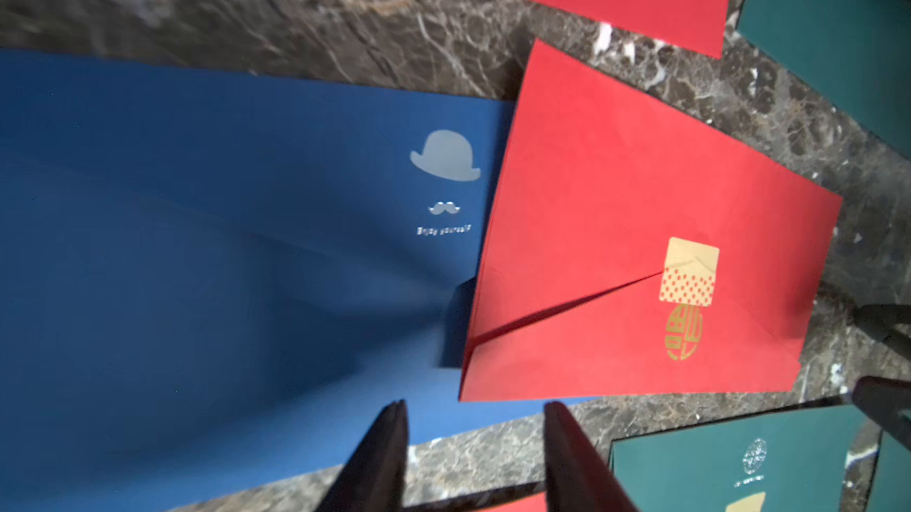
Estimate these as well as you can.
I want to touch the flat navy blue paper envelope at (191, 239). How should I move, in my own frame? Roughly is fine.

Left 71 mm / up 42 mm / forward 16 mm

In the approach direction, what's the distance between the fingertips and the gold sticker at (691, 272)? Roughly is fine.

70 mm

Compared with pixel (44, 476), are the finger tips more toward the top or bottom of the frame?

Top

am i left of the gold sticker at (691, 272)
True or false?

True

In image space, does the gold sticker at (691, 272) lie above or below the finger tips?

Above

